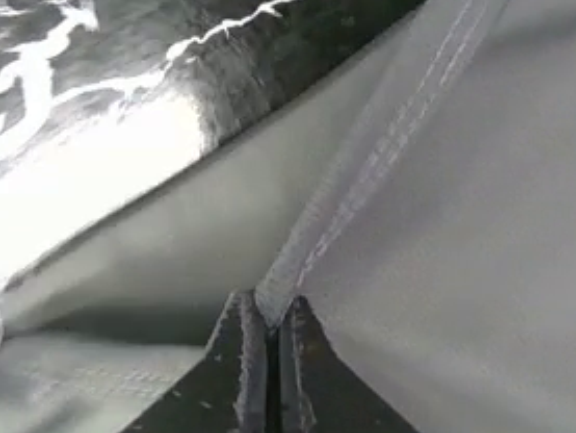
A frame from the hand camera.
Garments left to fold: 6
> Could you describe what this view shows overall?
A close-up shows pale grey fabric with a stitched seam or hem running up from a pair of dark gripper fingers. The cloth spreads over most of the view, with some folds at the left. Behind it, at the upper left, is a shiny dark surface with white marble-like veins and a bright reflection.
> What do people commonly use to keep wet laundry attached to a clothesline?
Clothes pegs
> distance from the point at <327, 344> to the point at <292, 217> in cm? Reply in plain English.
About 9.5 centimetres, straight-line.
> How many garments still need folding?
6 garments
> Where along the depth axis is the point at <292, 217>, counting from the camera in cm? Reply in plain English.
Depth: 20.8 centimetres.
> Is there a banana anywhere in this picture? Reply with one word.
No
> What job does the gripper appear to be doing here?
Handling a piece of grey fabric
